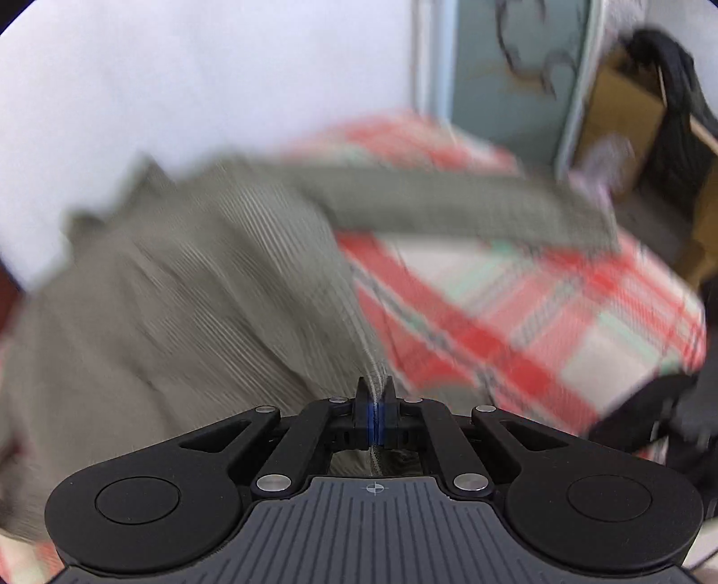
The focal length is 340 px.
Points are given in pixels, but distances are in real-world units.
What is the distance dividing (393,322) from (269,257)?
135 mm

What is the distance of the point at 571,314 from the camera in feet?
0.90

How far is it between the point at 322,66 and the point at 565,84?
98.8cm

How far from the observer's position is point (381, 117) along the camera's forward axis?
57.2cm

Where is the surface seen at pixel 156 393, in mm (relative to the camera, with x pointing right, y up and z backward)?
(-180, -75, -228)

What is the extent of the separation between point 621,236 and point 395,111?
0.48 metres

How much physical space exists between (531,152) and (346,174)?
934mm

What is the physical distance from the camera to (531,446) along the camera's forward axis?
73mm

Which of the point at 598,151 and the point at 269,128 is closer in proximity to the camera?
the point at 269,128

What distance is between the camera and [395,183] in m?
0.39

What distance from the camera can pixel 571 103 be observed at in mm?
986

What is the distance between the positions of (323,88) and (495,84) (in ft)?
1.63

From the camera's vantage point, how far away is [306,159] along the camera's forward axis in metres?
0.44

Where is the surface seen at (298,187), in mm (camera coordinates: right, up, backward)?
(-86, 133, -361)

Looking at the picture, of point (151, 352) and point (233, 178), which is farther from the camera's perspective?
point (233, 178)

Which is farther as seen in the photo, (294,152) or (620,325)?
(294,152)

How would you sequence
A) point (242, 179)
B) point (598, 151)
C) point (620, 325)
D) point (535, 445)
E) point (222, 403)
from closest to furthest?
point (535, 445)
point (222, 403)
point (620, 325)
point (242, 179)
point (598, 151)

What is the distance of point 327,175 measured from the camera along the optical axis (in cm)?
39.1

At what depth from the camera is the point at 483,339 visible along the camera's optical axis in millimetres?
268

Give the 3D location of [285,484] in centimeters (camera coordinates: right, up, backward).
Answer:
(-1.8, -3.7, -5.9)

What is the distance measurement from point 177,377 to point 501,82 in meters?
0.93

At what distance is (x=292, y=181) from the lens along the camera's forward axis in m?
0.37

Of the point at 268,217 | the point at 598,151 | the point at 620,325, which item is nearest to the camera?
the point at 620,325
